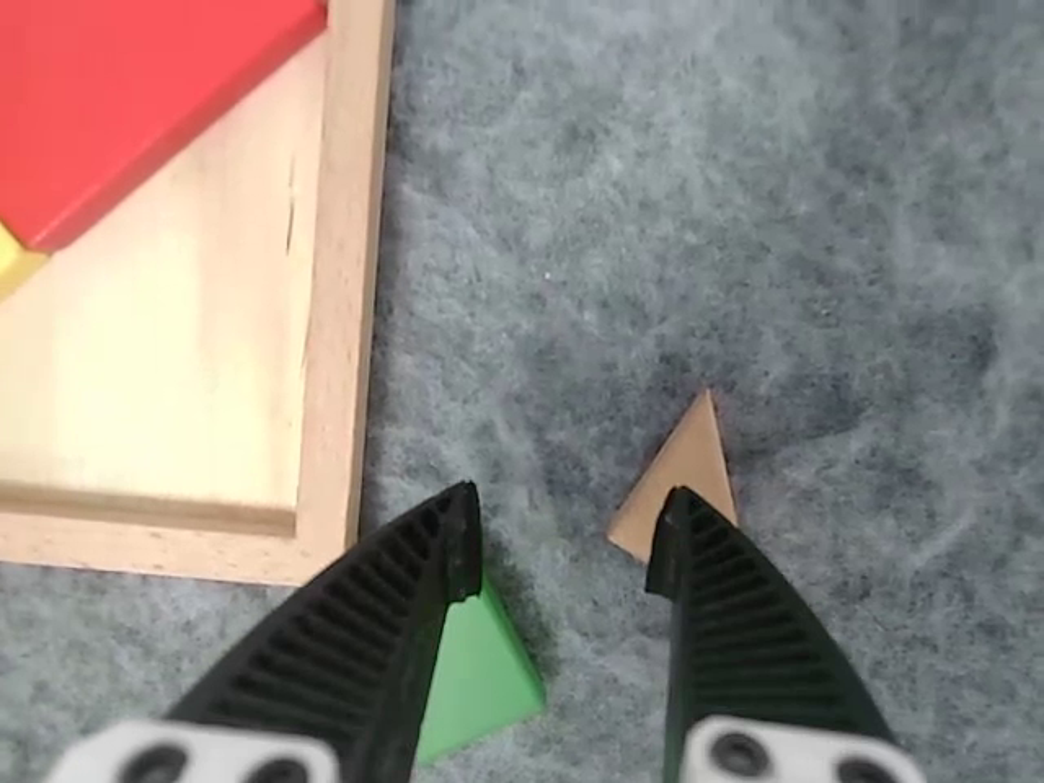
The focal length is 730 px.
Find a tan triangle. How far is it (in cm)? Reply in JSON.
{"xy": [690, 460], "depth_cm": 13.9}
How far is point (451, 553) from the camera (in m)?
0.11
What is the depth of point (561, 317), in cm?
14.4
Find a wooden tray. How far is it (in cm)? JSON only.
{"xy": [168, 346], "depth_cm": 14.2}
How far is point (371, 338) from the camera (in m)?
0.14
